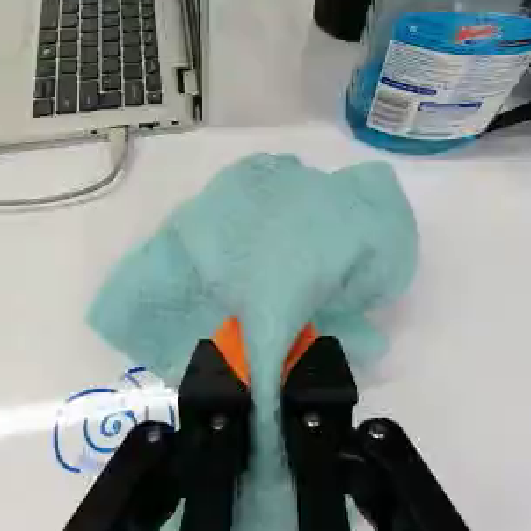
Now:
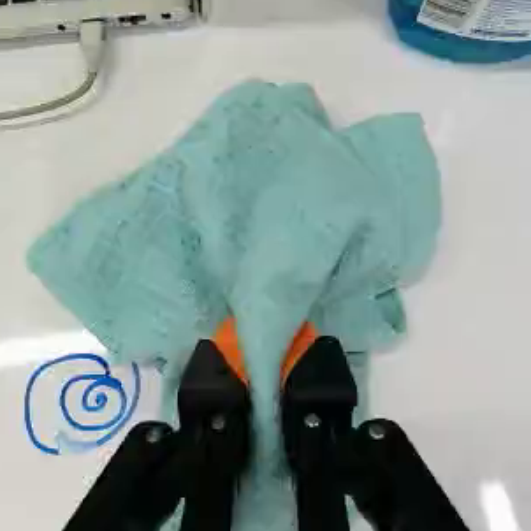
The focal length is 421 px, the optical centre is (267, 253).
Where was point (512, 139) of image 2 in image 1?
[447, 212]
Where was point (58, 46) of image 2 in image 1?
[91, 146]
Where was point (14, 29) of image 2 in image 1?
[58, 133]
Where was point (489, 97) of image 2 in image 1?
[427, 180]
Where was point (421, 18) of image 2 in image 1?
[369, 123]
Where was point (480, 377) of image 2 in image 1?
[428, 403]
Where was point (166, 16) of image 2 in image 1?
[175, 123]
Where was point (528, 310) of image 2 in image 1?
[464, 348]
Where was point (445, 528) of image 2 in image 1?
on the gripper
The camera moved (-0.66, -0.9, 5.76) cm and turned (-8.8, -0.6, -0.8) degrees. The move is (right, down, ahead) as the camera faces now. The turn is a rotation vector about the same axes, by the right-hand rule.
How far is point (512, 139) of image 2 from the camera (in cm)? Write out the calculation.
Same point in image 1: (447, 212)
Lens distortion: small
With the camera's turn undone = (447, 212) rotated by (8.8, 0.6, 0.8) degrees = (458, 148)
Shift in x = 458 - 512 = -54 px
Pixels from centre = 458 - 267 = 191 px
Depth = (focal length * move right - pixels from centre * move ahead) / shift = (421 * (-0.66) - 191 * 5.76) / (-54) = (-277.86 - 1100.16) / (-54) = -1378.02 / (-54) = 25.5 cm
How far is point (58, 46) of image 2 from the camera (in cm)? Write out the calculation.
Same point in image 1: (91, 146)
Lens distortion: small
With the camera's turn undone = (91, 146) rotated by (8.8, 0.6, 0.8) degrees = (89, 72)
Shift in x = 89 - 58 = 31 px
Pixels from centre = 89 - 267 = -178 px
Depth = (focal length * move right - pixels from centre * move ahead) / shift = (421 * (-0.66) - (-178) * 5.76) / 31 = (-277.86 - (-1025.28)) / 31 = 747.42 / 31 = 24.1 cm
